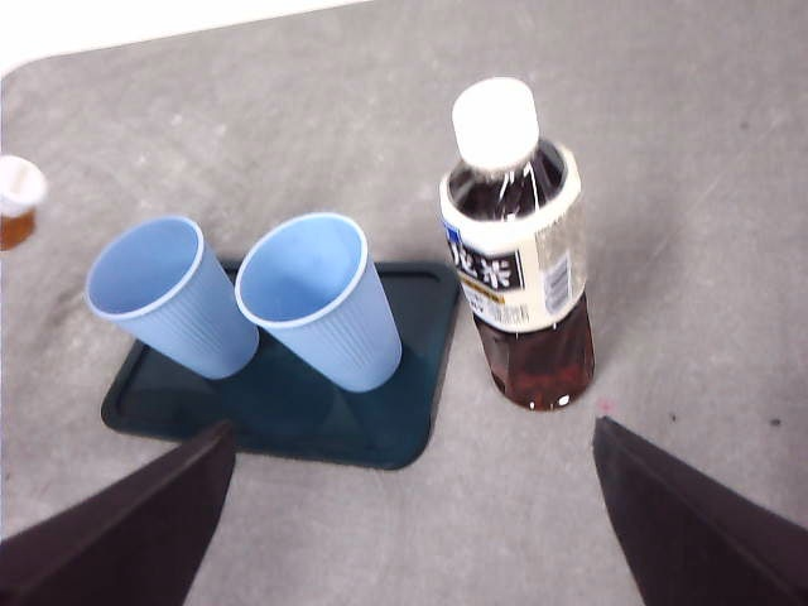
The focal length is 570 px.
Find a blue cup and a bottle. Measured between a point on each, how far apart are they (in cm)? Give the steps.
Blue cup: pixel (158, 283), depth ≈ 40.3 cm
Bottle: pixel (511, 211), depth ≈ 22.4 cm
Difference across the image ≈ 22.0 cm
Depth difference = 40.3 - 22.4 = 17.9 cm
Distance = sqrt(difference across the image^2 + depth difference^2) = sqrt(22.0^2 + 17.9^2) = 28.4 cm
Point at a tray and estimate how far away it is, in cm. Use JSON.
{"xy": [287, 410], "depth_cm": 40.2}
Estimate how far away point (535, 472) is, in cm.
33.7
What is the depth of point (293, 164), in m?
0.567
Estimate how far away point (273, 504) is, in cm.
37.0
